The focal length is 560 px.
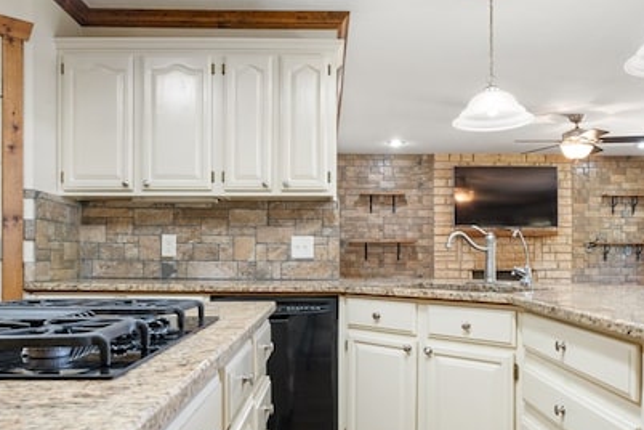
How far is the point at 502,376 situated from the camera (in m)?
2.03

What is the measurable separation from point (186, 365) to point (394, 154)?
694 centimetres

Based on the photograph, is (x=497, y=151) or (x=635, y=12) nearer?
(x=635, y=12)

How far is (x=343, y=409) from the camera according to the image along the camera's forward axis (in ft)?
8.42

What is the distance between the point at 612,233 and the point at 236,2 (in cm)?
648

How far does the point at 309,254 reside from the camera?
313cm

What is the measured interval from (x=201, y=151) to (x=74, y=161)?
63 centimetres

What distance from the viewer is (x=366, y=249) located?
760 cm

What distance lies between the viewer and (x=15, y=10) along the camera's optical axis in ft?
8.63

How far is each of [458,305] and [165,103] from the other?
5.90ft

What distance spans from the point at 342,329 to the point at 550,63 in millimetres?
2550

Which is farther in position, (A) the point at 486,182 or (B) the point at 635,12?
(A) the point at 486,182

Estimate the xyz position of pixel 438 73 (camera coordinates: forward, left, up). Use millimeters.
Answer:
(4157, -851, 1029)

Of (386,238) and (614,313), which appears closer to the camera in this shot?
(614,313)

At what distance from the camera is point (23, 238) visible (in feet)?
8.42

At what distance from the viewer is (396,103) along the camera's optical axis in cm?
500

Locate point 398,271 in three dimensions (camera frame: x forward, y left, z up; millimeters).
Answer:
(7567, -1037, -780)

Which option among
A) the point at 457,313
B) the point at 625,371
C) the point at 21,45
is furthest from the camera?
the point at 21,45

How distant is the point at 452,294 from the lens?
2.16 meters

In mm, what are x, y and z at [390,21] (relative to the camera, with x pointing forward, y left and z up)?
(3221, -385, 1078)

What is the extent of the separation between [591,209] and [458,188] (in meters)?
1.88

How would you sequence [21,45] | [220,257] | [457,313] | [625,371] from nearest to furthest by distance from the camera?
[625,371] < [457,313] < [21,45] < [220,257]

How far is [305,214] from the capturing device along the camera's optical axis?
3162mm
